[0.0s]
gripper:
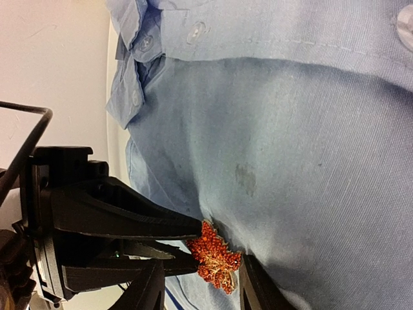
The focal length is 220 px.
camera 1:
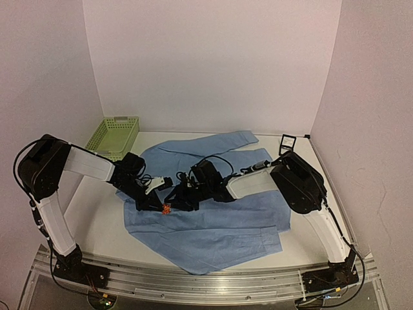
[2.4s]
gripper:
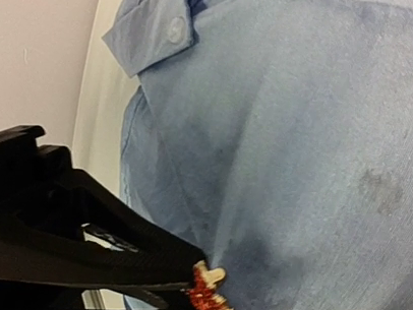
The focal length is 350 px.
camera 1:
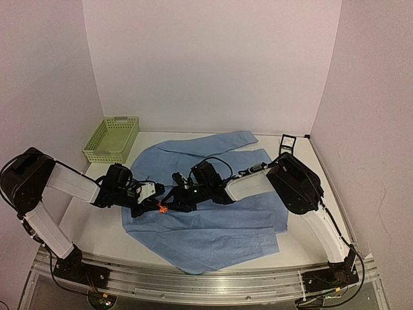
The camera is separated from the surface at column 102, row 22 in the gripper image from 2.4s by 36.2 cm.
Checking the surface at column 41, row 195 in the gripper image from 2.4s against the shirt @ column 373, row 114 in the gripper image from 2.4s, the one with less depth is the shirt @ column 373, row 114 in the gripper image from 2.4s.
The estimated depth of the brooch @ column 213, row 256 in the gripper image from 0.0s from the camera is 10.1 cm.
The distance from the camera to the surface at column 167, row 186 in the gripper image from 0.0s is 14.1 cm.
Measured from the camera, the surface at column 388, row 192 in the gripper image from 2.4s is 7.1 cm away.
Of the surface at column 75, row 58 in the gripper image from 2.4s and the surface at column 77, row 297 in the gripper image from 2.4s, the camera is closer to the surface at column 77, row 297 in the gripper image from 2.4s.
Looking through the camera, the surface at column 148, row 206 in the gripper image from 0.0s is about 13.1 cm away.
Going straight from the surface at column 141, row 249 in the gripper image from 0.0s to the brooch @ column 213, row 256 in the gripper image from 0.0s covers 5.0 cm.
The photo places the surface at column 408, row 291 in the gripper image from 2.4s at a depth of 6.4 cm.
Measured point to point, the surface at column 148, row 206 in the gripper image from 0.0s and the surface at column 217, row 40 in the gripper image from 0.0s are 10.0 cm apart.
